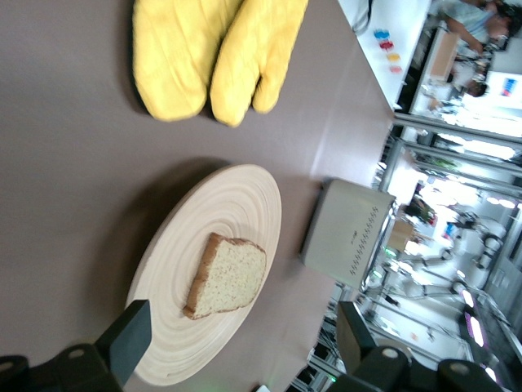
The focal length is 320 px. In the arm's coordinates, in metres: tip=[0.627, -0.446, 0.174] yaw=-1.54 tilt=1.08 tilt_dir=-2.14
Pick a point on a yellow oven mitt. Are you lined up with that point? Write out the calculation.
Yellow oven mitt: pixel (250, 69)
Going straight down, the gripper lands at: (56, 212)
Offset right in the image ≈ 0.219 m
Offset up in the image ≈ 0.067 m
Image right, in the arm's axes = (cos(yaw), sin(yaw)) = (cos(-1.54), sin(-1.54)) = (0.031, -1.000)
Image up, in the arm's axes = (-sin(yaw), cos(yaw)) = (1.000, 0.031)
Move = offset right × image right + offset up × image up = 0.219 × (0.031, -1.000) + 0.067 × (1.000, 0.031) = (0.074, -0.217) m
Target = tip + move = (0.627, -0.446) + (0.074, -0.217) = (0.701, -0.663) m
Distance to move = √(0.074² + (-0.217)²) = 0.229 m
Lined up (within 0.02 m)? 0.229 ≥ 0.02, so no
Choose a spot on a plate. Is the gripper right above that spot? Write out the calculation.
Plate: pixel (236, 202)
Going straight down, the gripper lands at: (56, 212)
Offset right in the image ≈ 0.204 m
Offset up in the image ≈ -0.107 m (as if seen from straight overhead; perspective puts the point's pixel above the landing spot)
Image right, in the arm's axes = (cos(yaw), sin(yaw)) = (cos(-1.54), sin(-1.54)) = (0.031, -1.000)
Image up, in the arm's axes = (-sin(yaw), cos(yaw)) = (1.000, 0.031)
Move = offset right × image right + offset up × image up = 0.204 × (0.031, -1.000) + (-0.107) × (1.000, 0.031) = (-0.101, -0.207) m
Target = tip + move = (0.627, -0.446) + (-0.101, -0.207) = (0.526, -0.653) m
Distance to move = √((-0.101)² + (-0.207)²) = 0.230 m
Lined up (within 0.02 m)? 0.230 ≥ 0.02, so no
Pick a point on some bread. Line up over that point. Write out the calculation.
Bread: pixel (227, 282)
Going straight down, the gripper lands at: (56, 212)
Offset right in the image ≈ 0.152 m
Offset up in the image ≈ -0.214 m
Image right, in the arm's axes = (cos(yaw), sin(yaw)) = (cos(-1.54), sin(-1.54)) = (0.031, -1.000)
Image up, in the arm's axes = (-sin(yaw), cos(yaw)) = (1.000, 0.031)
Move = offset right × image right + offset up × image up = 0.152 × (0.031, -1.000) + (-0.214) × (1.000, 0.031) = (-0.209, -0.159) m
Target = tip + move = (0.627, -0.446) + (-0.209, -0.159) = (0.418, -0.605) m
Distance to move = √((-0.209)² + (-0.159)²) = 0.263 m
Lined up before the move (within 0.02 m)? 0.263 ≥ 0.02, so no
